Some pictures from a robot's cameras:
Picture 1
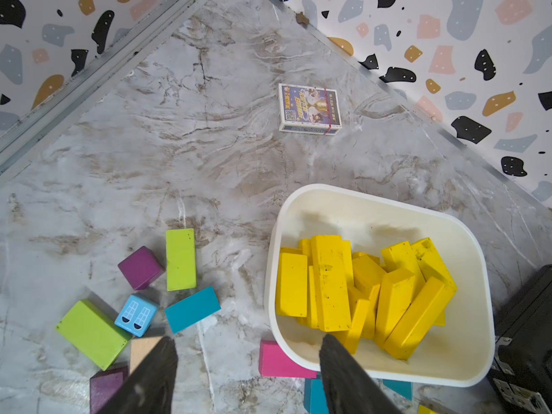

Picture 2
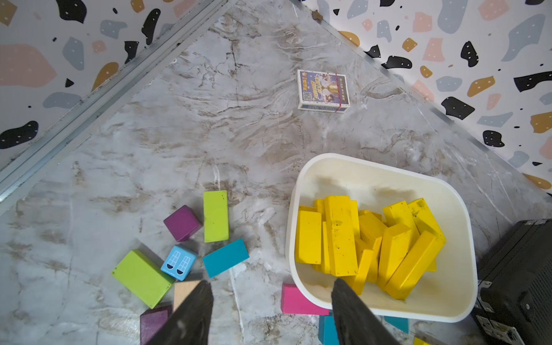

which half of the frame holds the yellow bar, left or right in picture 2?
Right
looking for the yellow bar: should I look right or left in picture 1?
Right
